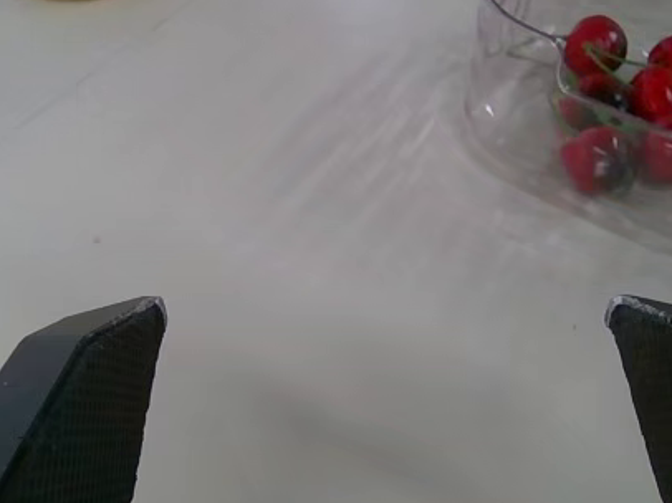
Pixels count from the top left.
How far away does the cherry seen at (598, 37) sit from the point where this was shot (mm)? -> roughly 322 mm
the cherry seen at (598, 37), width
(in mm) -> roughly 29 mm
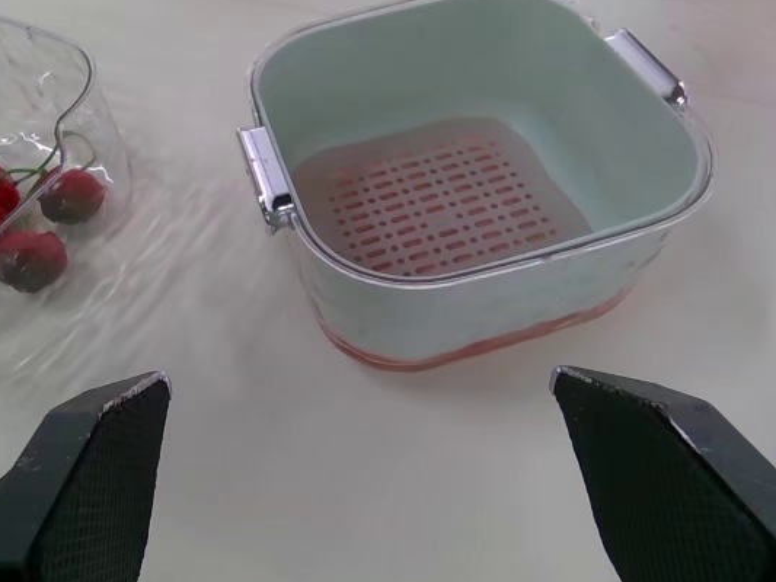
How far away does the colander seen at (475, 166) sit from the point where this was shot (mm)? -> roughly 279 mm
